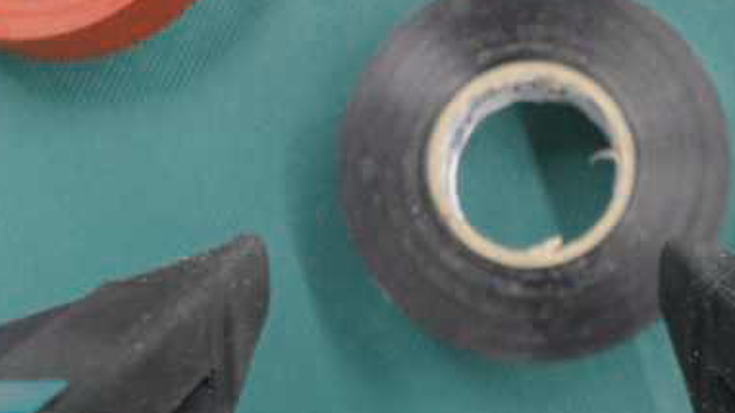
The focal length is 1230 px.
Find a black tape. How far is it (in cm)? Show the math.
Location: (575, 307)
Endpoints: (419, 323), (643, 9)
Span in pixels = sqrt((643 - 419)^2 + (323 - 9)^2) = 386 px
True span: about 6.9 cm
Distance = focal length * true span / span in pixels = 1230 * 6.9 / 386 = 22.0 cm
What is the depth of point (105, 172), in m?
0.25
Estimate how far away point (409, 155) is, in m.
0.22
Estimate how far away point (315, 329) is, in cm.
23.8
